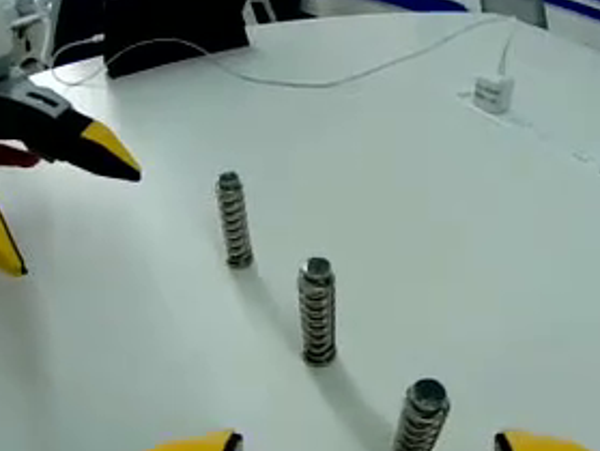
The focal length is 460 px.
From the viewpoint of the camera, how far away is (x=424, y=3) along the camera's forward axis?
2766mm

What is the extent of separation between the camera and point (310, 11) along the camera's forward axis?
13.692 feet

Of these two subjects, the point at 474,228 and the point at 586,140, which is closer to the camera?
the point at 474,228

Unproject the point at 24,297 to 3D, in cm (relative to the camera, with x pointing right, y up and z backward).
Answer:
(-17.6, -4.4, -24.7)

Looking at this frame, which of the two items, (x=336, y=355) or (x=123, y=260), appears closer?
(x=336, y=355)

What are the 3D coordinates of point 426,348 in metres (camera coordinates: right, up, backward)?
(0.062, -0.062, -0.212)

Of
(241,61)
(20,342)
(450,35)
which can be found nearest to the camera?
(20,342)

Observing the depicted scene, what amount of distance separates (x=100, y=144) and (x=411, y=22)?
0.804 m

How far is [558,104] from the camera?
0.492 meters

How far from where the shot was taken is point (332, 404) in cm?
19.0

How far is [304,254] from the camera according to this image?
27.5cm

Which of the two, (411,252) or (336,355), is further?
(411,252)

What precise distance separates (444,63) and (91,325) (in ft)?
1.893

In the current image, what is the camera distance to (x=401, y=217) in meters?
0.302

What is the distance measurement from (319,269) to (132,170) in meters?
0.116

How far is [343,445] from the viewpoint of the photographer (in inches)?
6.81

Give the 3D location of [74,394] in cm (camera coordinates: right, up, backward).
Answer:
(-11.4, -8.2, -19.4)

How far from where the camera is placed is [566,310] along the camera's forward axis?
22.4 centimetres

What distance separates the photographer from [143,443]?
17.5cm

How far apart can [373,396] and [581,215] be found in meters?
0.226

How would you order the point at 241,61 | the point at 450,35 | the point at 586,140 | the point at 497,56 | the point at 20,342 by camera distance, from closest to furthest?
the point at 20,342 → the point at 586,140 → the point at 241,61 → the point at 497,56 → the point at 450,35

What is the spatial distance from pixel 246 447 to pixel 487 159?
1.010ft

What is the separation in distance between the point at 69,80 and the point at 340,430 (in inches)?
25.63
